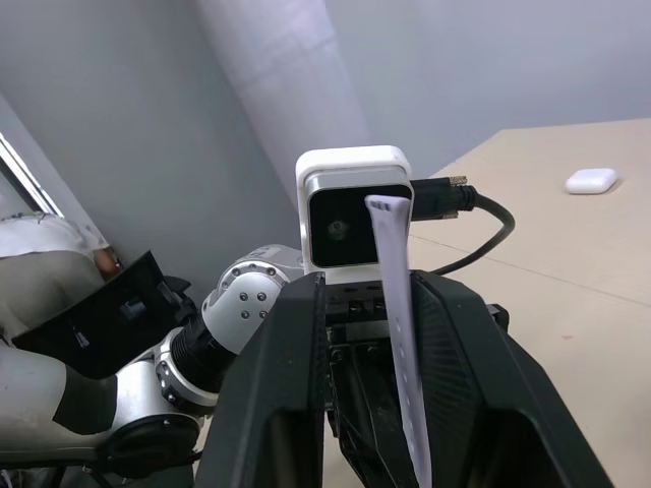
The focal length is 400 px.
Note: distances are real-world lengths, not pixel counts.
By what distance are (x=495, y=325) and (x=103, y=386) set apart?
30.4cm

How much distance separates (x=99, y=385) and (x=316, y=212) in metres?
0.240

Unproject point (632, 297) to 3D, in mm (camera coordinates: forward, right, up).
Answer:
(341, 267, -49)

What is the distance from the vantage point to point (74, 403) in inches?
10.30

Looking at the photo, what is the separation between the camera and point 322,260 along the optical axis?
0.514 feet

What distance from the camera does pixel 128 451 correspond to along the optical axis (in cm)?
27.6

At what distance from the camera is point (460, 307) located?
2.80 inches

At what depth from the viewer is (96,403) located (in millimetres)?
273

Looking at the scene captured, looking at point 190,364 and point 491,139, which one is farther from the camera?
point 491,139

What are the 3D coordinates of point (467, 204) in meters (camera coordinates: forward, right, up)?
(0.159, 0.057, 0.015)

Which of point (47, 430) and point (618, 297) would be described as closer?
point (47, 430)

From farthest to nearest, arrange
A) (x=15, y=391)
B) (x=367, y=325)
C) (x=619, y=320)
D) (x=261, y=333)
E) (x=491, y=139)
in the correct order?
(x=491, y=139) > (x=619, y=320) > (x=15, y=391) > (x=367, y=325) > (x=261, y=333)

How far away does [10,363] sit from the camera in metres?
0.248

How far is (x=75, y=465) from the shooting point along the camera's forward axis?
10.48 inches

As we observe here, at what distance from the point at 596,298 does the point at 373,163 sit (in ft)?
1.059

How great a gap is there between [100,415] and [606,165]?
66.5 cm

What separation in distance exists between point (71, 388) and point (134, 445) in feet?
0.192

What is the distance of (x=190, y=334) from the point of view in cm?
28.0

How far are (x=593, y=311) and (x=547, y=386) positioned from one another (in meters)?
0.353

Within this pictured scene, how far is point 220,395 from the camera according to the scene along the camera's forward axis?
0.061 meters

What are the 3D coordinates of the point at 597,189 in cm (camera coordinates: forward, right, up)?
(50.3, 34.9, 6.7)

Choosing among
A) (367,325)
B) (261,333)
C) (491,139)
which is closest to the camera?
(261,333)

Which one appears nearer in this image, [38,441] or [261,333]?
[261,333]
